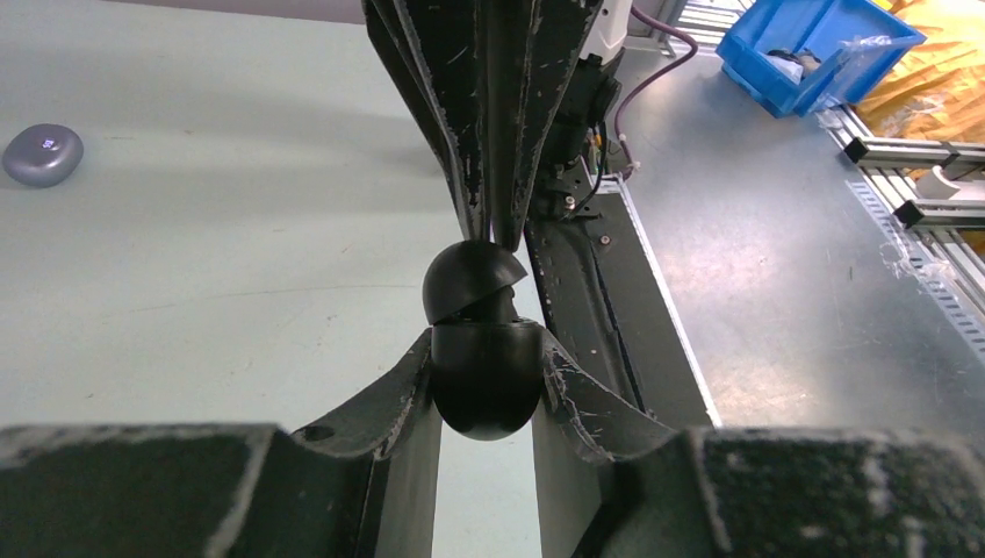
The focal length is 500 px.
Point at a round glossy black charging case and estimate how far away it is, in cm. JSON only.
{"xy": [487, 390], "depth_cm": 9.9}
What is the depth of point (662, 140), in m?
0.640
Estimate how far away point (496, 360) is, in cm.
10.1
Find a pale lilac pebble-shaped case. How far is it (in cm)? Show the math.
Location: (43, 154)
Edges: (17, 180), (69, 129)
Size in pixels = √((69 − 17)² + (180 − 129)²) = 73 px
Actual size ≈ 6.1 cm
Depth = focal length × actual size / size in pixels = 500 × 6.1 / 73 = 41.8 cm
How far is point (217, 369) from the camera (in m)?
0.372
